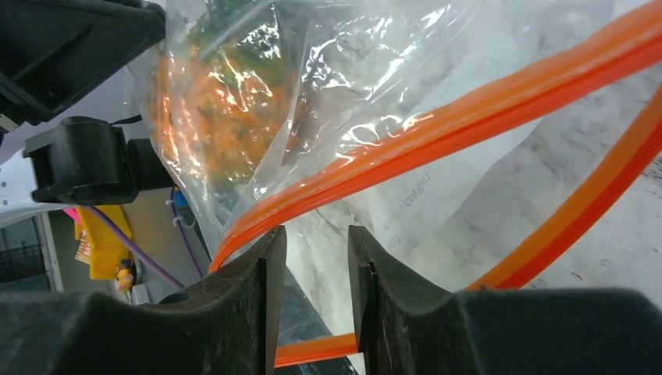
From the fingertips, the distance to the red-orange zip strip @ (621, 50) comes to 0.12 m.
